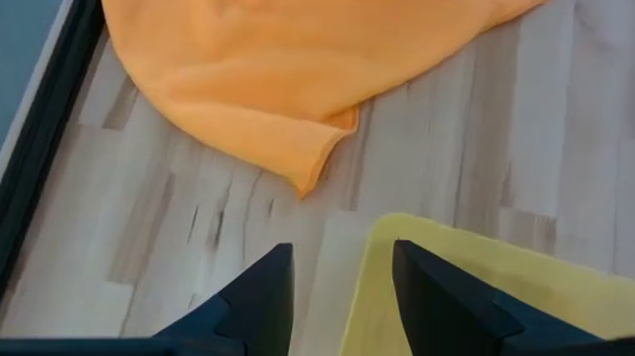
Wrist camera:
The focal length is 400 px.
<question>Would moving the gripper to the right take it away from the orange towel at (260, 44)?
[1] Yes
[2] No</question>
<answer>1</answer>
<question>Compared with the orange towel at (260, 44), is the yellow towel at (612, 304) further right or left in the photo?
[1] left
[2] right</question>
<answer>2</answer>
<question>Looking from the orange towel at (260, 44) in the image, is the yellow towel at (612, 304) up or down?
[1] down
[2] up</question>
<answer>1</answer>
